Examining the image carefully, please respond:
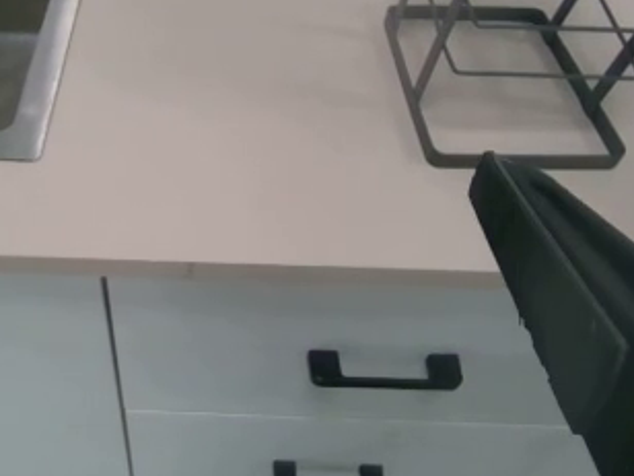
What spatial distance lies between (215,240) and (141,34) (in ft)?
0.62

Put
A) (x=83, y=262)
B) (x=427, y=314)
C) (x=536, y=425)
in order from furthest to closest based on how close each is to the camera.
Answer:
(x=536, y=425) → (x=427, y=314) → (x=83, y=262)

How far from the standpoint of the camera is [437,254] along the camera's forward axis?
0.38m

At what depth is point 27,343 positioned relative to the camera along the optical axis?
435mm

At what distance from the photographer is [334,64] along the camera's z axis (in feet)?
1.54

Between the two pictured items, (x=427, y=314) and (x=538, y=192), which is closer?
(x=538, y=192)

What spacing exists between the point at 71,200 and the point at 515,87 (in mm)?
308

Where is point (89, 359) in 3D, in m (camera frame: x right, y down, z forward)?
(-0.164, 0.088, 0.464)

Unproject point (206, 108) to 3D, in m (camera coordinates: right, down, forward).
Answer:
(-0.071, -0.083, 0.422)

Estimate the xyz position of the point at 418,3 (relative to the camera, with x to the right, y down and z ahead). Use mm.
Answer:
(74, -179, 526)

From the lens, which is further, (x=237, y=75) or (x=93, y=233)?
(x=237, y=75)

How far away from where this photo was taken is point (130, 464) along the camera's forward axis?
26.18 inches

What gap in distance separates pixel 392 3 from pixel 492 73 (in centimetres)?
10.1

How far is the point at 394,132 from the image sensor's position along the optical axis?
0.44m

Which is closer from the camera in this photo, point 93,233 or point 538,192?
point 538,192

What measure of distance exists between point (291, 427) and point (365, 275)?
272 mm

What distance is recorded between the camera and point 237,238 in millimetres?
365

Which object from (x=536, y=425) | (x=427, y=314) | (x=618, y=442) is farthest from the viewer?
(x=536, y=425)

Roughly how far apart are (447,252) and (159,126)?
0.18m

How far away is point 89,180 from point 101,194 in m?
0.01

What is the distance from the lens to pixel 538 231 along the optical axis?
11.5 centimetres

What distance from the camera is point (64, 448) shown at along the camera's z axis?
2.043 ft

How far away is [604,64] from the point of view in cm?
52.4
